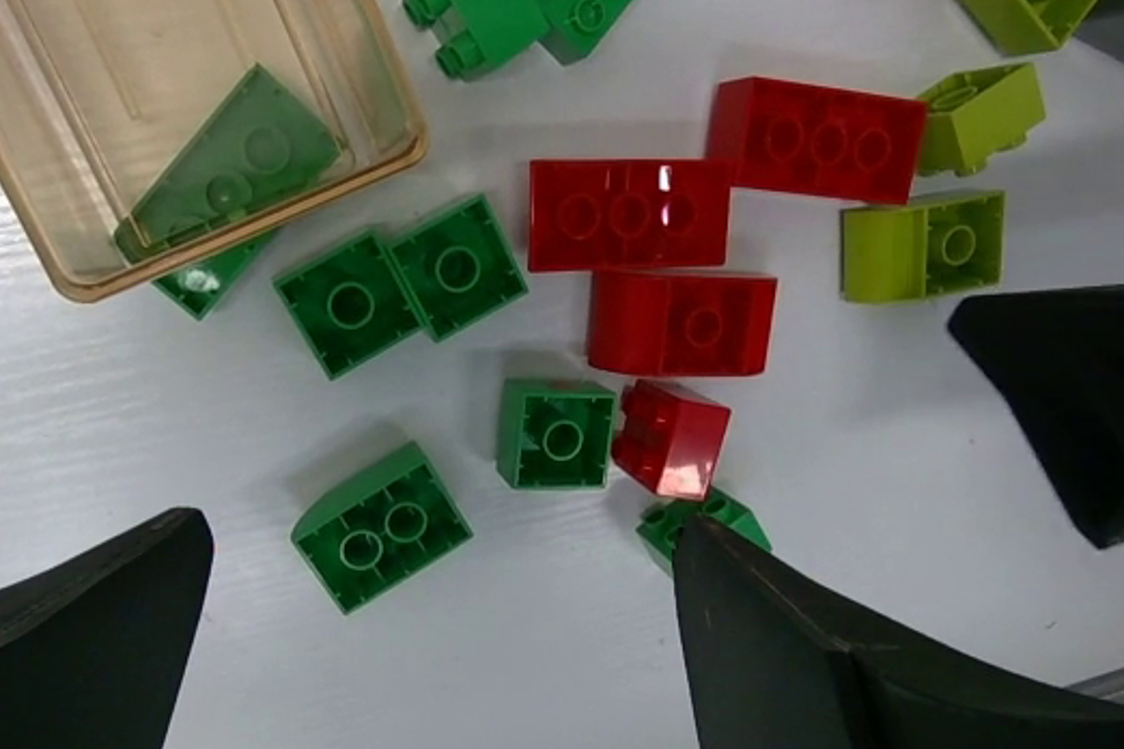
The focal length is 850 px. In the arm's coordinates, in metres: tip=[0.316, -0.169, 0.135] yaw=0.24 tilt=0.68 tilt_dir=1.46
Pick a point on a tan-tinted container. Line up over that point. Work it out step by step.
Tan-tinted container: pixel (186, 82)
Going straight down, the gripper lands at: (339, 398)
Error right in the image ≈ -0.040 m
Error up in the image ≈ 0.091 m
Image right, in the arm's axes = (cos(yaw), sin(yaw)) = (cos(0.24), sin(0.24)) = (0.971, 0.238)
Image up, in the arm's axes = (-sin(yaw), cos(yaw)) = (-0.238, 0.971)
Move = error right × image right + error up × image up = -0.040 × (0.971, 0.238) + 0.091 × (-0.238, 0.971) = (-0.060, 0.079) m
Target = tip + move = (0.316, -0.169) + (-0.060, 0.079) = (0.256, -0.090) m
Distance to move = √((-0.060)² + 0.079²) = 0.099 m
Lined up already (within 0.02 m)? 0.099 ≥ 0.02, so no
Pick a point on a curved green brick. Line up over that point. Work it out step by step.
Curved green brick: pixel (985, 110)
Going straight down, the gripper lands at: (339, 398)
Error right in the image ≈ 0.198 m
Error up in the image ≈ 0.089 m
Image right, in the arm's axes = (cos(yaw), sin(yaw)) = (cos(0.24), sin(0.24)) = (0.971, 0.238)
Image up, in the arm's axes = (-sin(yaw), cos(yaw)) = (-0.238, 0.971)
Move = error right × image right + error up × image up = 0.198 × (0.971, 0.238) + 0.089 × (-0.238, 0.971) = (0.171, 0.134) m
Target = tip + move = (0.316, -0.169) + (0.171, 0.134) = (0.487, -0.035) m
Distance to move = √(0.171² + 0.134²) = 0.217 m
Lined up already (within 0.02 m)? 0.217 ≥ 0.02, so no
